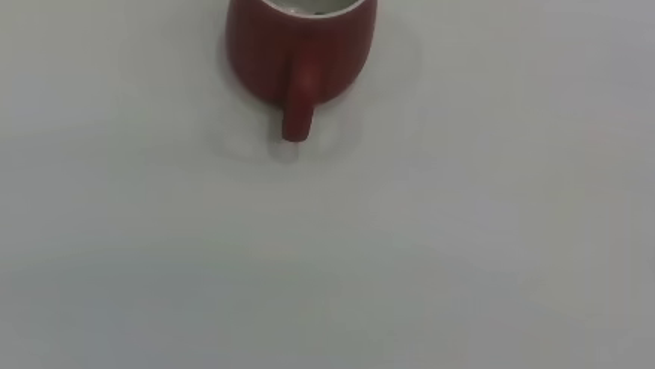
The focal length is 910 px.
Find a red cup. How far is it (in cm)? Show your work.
Pixel: (302, 26)
Endpoints: (226, 14), (370, 43)
Apparent size = sqrt((370 - 226)^2 + (43 - 14)^2) = 147 px
Actual size ≈ 8.9 cm
Depth = focal length * actual size / apparent size = 910 * 8.9 / 147 = 55.1 cm
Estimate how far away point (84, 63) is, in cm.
60.1
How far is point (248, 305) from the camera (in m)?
0.54
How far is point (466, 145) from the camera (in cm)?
58.5
